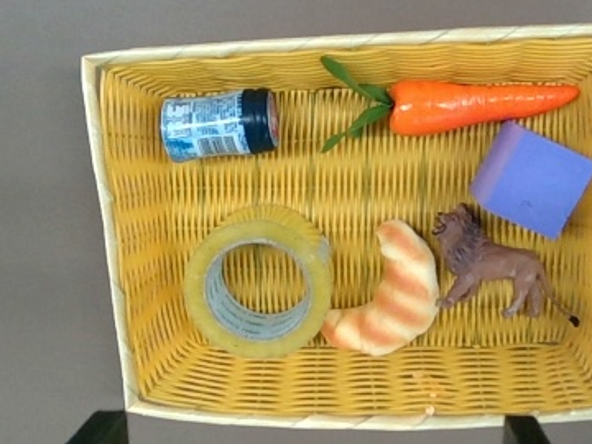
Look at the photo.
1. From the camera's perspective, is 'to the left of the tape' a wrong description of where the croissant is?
yes
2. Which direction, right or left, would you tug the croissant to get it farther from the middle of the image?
right
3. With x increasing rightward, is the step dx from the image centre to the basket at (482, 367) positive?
yes
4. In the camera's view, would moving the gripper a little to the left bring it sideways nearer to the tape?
yes
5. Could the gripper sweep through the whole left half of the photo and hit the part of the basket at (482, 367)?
no
